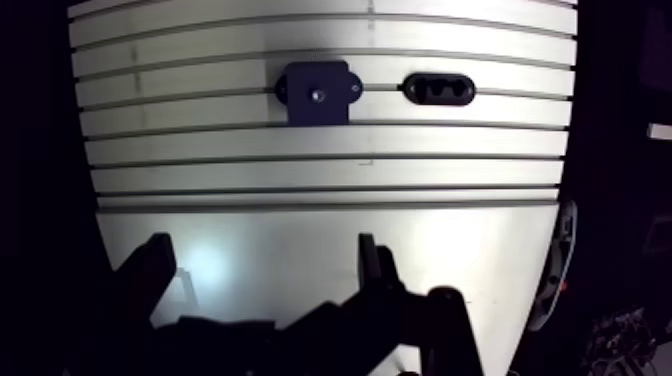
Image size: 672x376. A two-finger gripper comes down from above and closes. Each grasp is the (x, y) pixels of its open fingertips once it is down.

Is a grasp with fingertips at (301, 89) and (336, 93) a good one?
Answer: No

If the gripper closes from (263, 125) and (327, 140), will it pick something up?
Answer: No

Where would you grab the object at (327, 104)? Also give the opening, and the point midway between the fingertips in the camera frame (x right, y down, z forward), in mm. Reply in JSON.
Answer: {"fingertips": [[283, 92], [354, 91]], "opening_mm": 90, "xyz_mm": [-16, -134, 471]}

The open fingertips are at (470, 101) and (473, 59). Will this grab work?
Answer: No

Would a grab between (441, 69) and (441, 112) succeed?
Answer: Yes

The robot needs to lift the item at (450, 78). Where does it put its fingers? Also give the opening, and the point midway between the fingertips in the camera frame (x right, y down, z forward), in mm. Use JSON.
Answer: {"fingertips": [[441, 69], [441, 112]], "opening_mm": 62, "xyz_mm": [152, -149, 502]}

